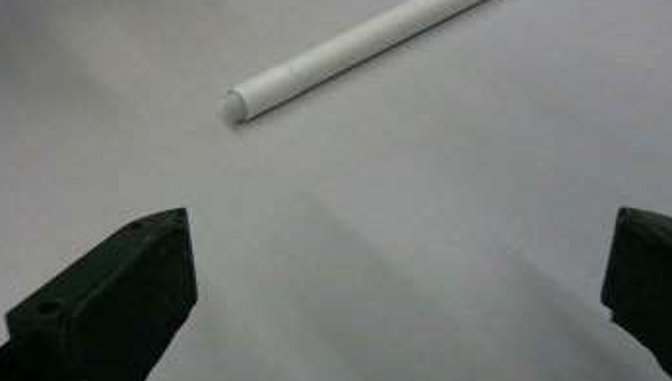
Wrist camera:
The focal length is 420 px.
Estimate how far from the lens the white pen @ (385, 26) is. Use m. 0.158
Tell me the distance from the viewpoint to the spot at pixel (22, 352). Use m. 0.057
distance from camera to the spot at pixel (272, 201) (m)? 0.141
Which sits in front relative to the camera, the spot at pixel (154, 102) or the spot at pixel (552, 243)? spot at pixel (552, 243)
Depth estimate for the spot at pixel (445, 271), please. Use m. 0.120
